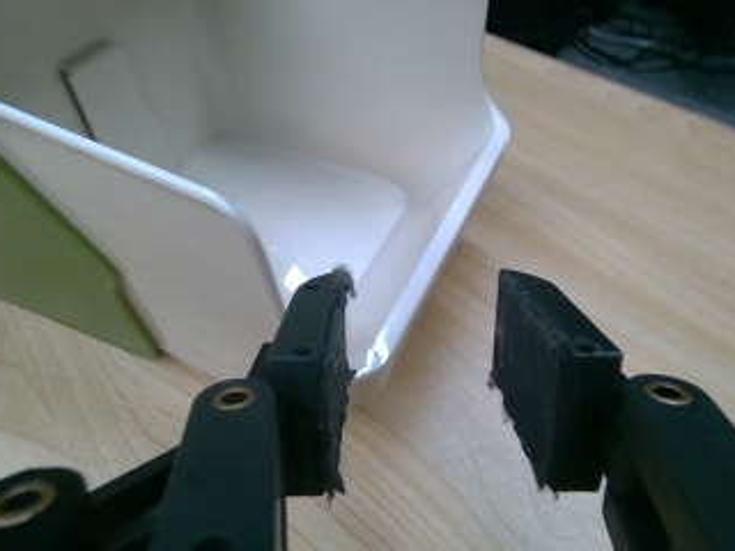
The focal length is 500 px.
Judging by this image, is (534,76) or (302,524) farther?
(534,76)

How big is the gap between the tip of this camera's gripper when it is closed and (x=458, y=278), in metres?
0.11

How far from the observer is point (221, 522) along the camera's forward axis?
49 millimetres

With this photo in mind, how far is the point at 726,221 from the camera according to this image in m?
0.23

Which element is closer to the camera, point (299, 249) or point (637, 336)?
point (637, 336)

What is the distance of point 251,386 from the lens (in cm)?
7.0

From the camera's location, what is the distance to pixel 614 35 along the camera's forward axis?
1.73 m

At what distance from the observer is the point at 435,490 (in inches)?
6.54

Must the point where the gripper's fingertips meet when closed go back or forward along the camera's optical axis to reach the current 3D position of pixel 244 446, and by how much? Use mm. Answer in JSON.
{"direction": "back", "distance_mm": 53}

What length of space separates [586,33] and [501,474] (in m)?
1.94

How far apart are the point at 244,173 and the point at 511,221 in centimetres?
13.8

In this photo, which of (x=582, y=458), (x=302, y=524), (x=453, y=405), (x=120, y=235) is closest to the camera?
(x=582, y=458)

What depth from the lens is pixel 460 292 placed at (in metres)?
0.22

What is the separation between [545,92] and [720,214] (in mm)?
125

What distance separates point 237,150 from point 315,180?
50 mm

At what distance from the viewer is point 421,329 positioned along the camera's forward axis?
0.673 feet

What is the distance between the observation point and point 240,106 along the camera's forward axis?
269 millimetres

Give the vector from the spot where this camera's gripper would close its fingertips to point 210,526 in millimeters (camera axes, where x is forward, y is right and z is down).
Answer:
(-64, -27, 18)

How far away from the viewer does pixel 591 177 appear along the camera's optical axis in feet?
0.84

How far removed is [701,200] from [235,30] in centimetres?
24.4

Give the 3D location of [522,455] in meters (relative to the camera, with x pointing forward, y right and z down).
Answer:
(0.172, 0.054, 0.063)

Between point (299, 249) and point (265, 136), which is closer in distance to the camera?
point (299, 249)

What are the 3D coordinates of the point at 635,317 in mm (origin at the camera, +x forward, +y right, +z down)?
(204, 112, 18)

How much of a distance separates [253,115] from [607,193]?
7.43 inches

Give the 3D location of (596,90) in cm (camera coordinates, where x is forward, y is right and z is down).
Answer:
(30.7, 14.3, -11.6)

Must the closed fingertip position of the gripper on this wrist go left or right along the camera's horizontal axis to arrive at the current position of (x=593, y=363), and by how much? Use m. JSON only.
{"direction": "right", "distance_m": 0.020}

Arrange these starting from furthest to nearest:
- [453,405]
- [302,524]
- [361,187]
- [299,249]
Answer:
1. [361,187]
2. [299,249]
3. [453,405]
4. [302,524]
